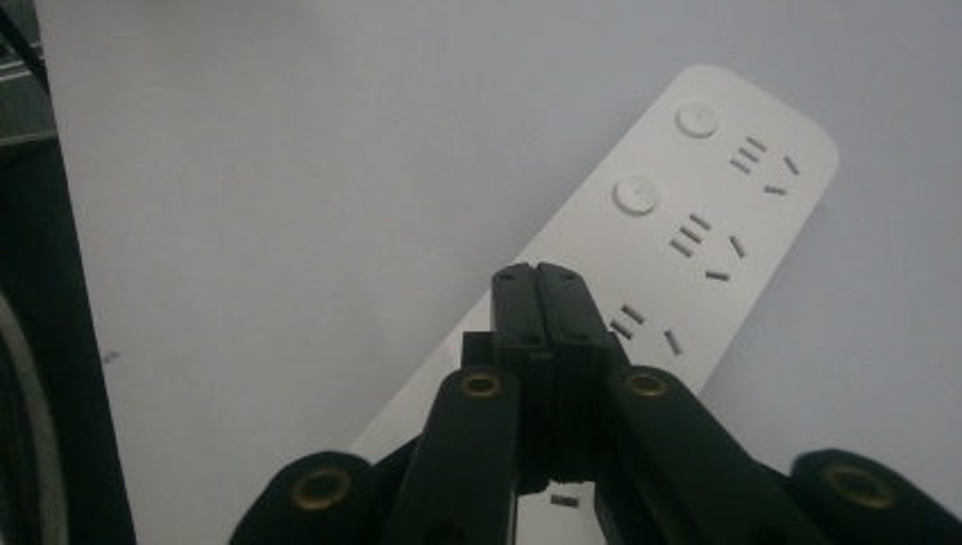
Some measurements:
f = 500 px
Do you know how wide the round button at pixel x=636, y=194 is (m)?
0.015 m.
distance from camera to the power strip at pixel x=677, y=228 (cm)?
16.6 cm.
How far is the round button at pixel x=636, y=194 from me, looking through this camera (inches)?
6.6 in.
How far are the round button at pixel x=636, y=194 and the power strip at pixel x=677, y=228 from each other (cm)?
1.8 cm.
